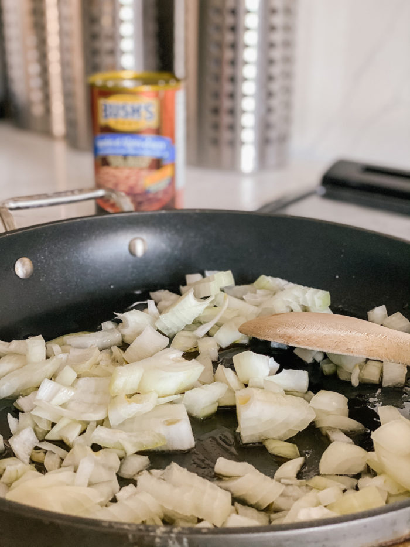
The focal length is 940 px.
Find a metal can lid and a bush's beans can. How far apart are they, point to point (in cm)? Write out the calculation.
Metal can lid: at (133, 79), depth: about 76.9 cm
Bush's beans can: at (139, 137), depth: about 72.7 cm
Gap across the image: about 5.3 cm
Depth gap = 76.9 - 72.7 = 4.2 cm
Total distance = sqrt(gap across the image^2 + depth gap^2) = sqrt(5.3^2 + 4.2^2) = 6.8 cm
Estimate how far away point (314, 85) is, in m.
0.939
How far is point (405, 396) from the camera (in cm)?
56.1
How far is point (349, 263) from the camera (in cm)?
64.9
